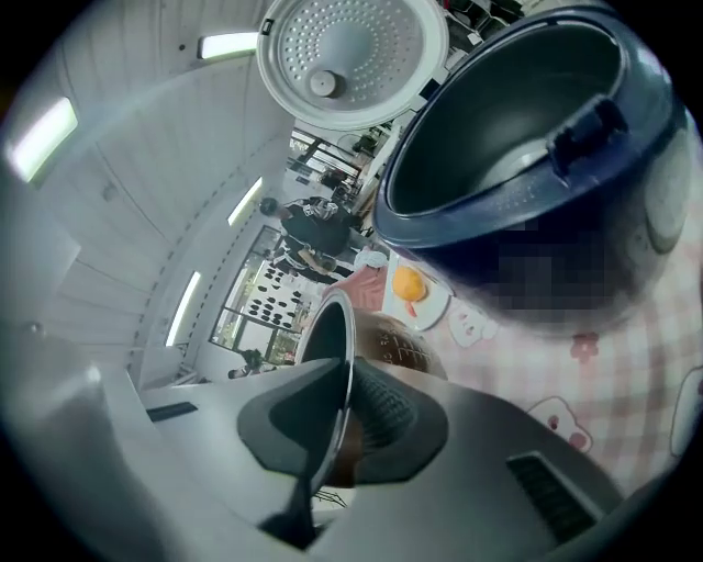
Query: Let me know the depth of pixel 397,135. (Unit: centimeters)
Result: Approximately 138.9 cm.
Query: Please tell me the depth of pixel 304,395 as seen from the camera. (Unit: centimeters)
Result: Approximately 7.2 cm.
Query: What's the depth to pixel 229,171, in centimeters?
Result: Approximately 218.6 cm.
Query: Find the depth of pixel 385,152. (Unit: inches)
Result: Approximately 61.6 in.
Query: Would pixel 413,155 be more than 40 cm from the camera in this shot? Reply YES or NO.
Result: NO.
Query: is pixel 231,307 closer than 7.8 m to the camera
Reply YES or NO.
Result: YES.
